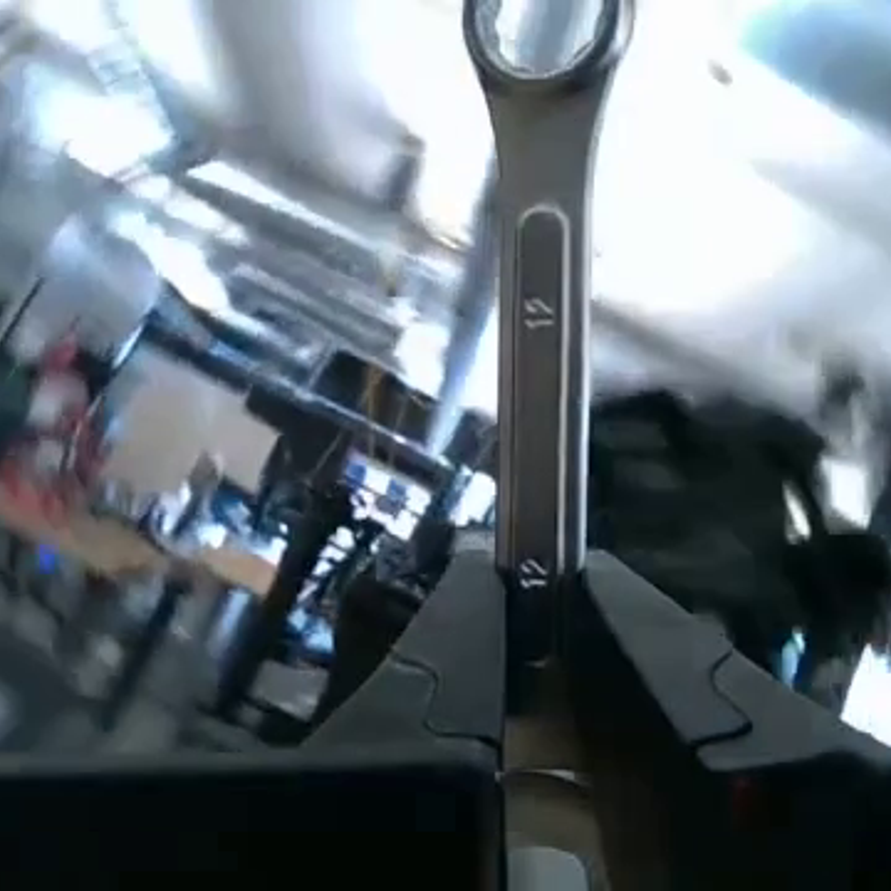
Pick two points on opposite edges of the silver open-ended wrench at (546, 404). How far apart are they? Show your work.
Real size ≈ 6.8 cm
Edges: (546, 73), (546, 657)
Size in pixels = 657 - 73 = 584 px
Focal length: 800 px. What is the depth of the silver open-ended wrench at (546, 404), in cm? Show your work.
Distance from the camera = focal length × real size / size in pixels = 800 × 6.8 / 584 = 9.3 cm
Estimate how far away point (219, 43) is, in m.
3.751
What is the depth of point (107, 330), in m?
4.707
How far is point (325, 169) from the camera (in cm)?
426.1
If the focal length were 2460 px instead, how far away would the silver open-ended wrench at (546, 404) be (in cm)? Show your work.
Distance from the camera = focal length × real size / size in pixels = 2460 × 6.8 / 584 = 28.6 cm
